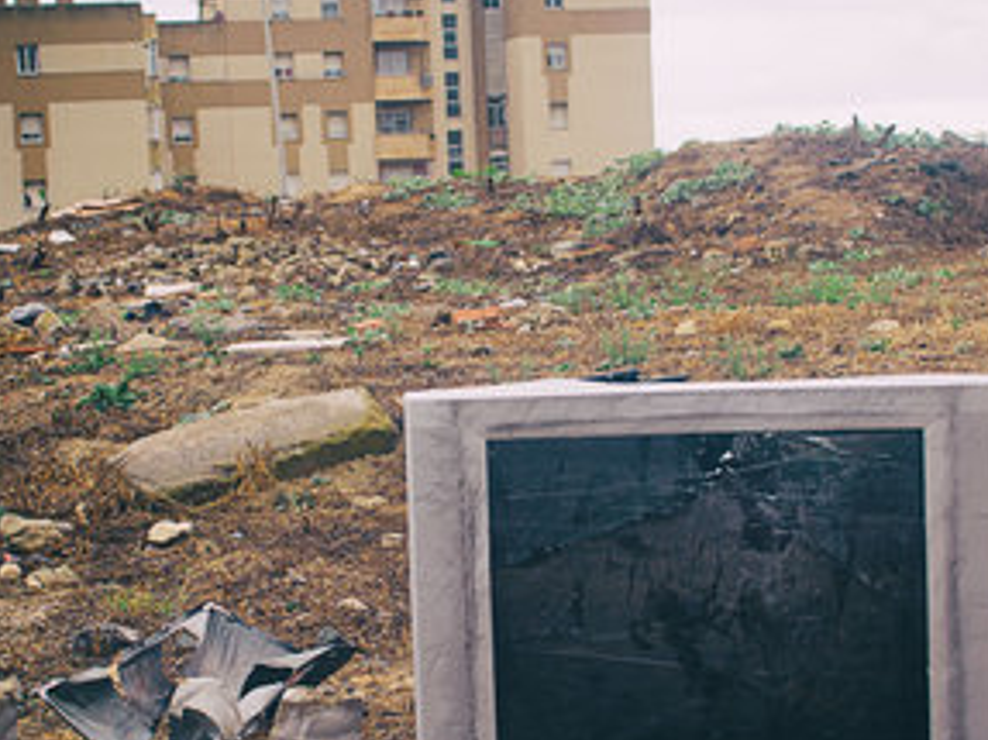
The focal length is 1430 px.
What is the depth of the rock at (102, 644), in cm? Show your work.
Edge pixels: (69, 648), (142, 633)
Actual size: about 26.7 cm
Size in pixels = sqrt((142 - 69)^2 + (648 - 633)^2) = 75 px
Depth = focal length * actual size / size in pixels = 1430 * 26.7 / 75 = 509.1 cm
